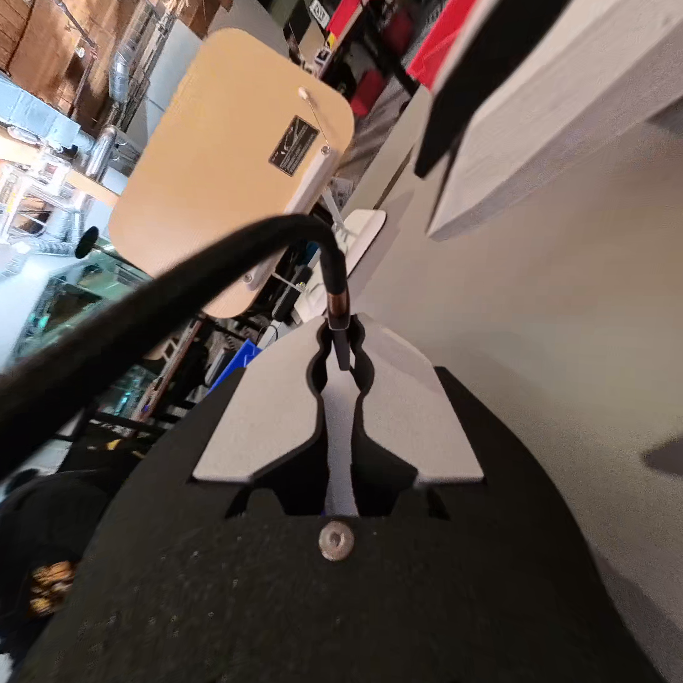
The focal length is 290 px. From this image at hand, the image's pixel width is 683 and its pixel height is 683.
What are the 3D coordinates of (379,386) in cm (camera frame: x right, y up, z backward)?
(1.2, -1.4, -8.7)

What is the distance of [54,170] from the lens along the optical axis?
3.66 metres

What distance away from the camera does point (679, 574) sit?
110 millimetres

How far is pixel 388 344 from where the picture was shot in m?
0.10

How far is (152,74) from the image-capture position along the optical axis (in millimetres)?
4866

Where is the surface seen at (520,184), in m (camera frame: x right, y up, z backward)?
(0.037, 0.033, -0.059)

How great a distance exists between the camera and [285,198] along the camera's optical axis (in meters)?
0.39

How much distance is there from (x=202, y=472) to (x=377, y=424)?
4.2 centimetres

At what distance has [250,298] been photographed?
403 millimetres

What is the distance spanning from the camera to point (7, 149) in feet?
9.82

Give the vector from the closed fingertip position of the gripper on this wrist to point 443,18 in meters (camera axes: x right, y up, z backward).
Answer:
(0.120, 0.368, -0.192)

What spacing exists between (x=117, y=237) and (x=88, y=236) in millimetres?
3764

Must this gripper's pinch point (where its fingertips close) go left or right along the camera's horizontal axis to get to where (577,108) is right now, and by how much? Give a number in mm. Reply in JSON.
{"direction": "right", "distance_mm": 40}

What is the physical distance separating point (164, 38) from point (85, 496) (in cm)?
647.5

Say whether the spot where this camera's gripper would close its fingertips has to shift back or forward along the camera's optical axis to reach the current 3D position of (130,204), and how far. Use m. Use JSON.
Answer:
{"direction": "forward", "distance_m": 0.259}

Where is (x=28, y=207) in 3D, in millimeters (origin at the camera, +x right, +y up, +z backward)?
(-4478, 1924, -4106)

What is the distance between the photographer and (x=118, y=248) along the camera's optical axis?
409 millimetres

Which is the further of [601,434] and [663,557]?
[601,434]

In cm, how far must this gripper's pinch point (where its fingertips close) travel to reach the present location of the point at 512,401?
12.9

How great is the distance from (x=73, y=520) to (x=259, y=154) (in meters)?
1.11

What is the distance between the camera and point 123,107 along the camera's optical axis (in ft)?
13.93

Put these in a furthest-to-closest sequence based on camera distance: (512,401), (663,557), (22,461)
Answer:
(512,401), (663,557), (22,461)

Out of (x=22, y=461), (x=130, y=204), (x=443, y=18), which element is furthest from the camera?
(x=130, y=204)

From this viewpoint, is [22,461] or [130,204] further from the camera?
[130,204]

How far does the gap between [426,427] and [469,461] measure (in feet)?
0.04

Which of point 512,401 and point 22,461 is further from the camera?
point 512,401

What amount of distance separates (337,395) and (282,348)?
0.25m
